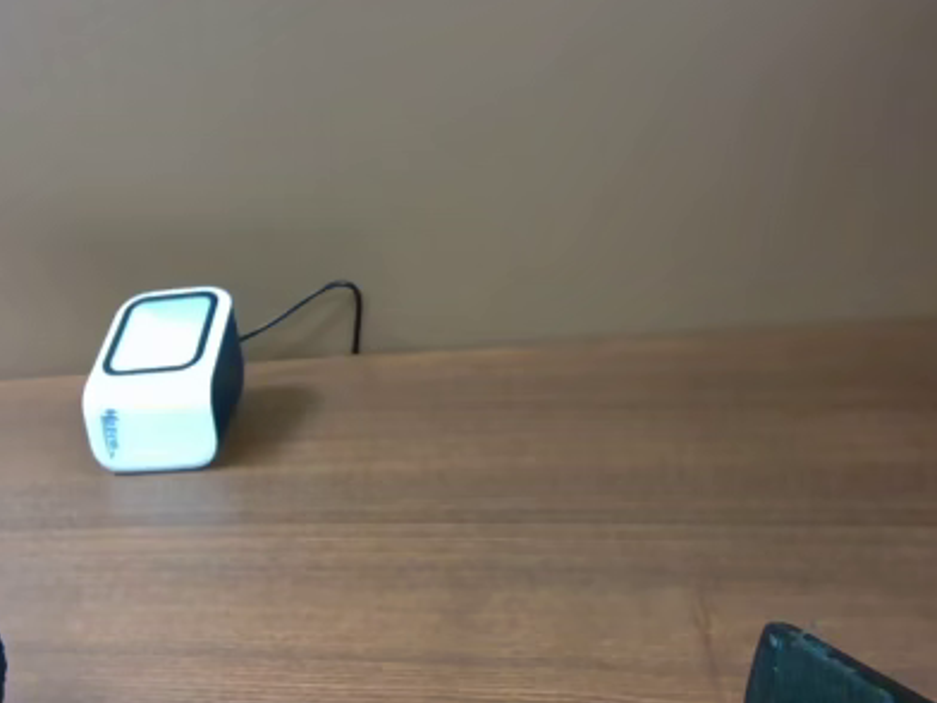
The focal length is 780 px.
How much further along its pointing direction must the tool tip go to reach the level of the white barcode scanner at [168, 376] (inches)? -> 15.1 inches
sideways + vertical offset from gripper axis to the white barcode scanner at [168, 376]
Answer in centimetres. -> left: 13.7 centimetres / down: 14.0 centimetres
